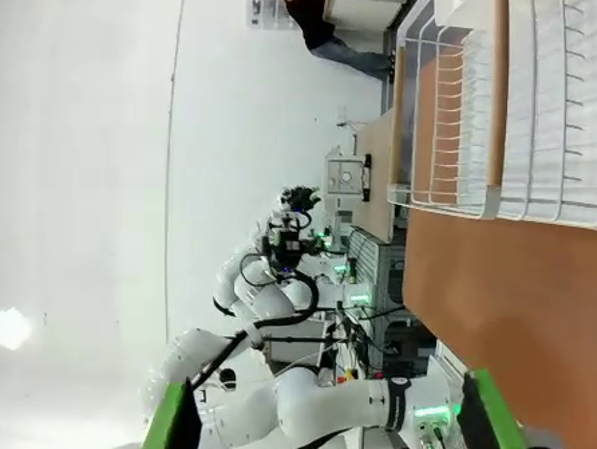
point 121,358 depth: 5.02 m
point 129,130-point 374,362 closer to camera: point 374,362
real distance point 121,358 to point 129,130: 2.48 m
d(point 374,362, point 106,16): 4.52 m
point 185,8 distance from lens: 4.83 m
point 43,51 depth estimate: 4.53 m
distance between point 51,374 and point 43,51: 3.49 m
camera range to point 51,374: 4.68 m
